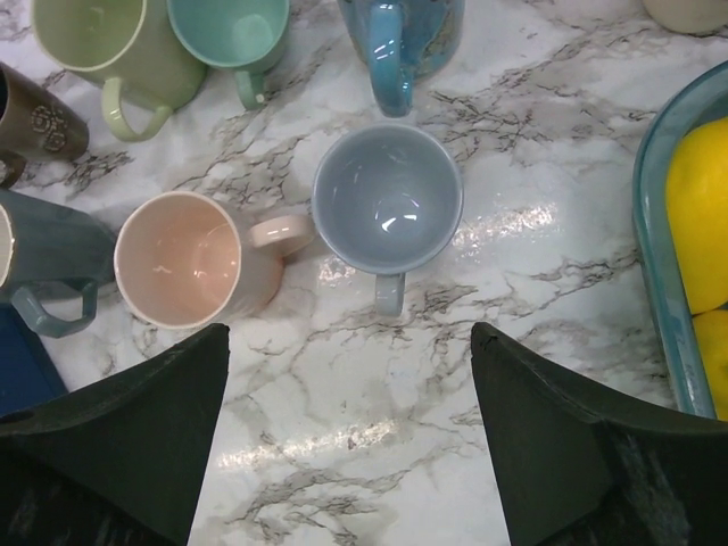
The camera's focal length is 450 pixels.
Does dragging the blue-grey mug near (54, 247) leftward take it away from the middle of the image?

Yes

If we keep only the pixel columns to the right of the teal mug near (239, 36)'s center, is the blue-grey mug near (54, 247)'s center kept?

No

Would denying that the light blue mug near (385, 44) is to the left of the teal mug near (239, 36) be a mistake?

No

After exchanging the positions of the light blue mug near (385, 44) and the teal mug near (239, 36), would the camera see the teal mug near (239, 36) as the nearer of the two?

Yes

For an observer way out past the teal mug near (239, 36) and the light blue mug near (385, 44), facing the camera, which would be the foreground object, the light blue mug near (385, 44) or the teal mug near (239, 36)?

The teal mug

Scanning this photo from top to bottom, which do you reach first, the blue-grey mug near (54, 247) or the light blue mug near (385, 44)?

The light blue mug

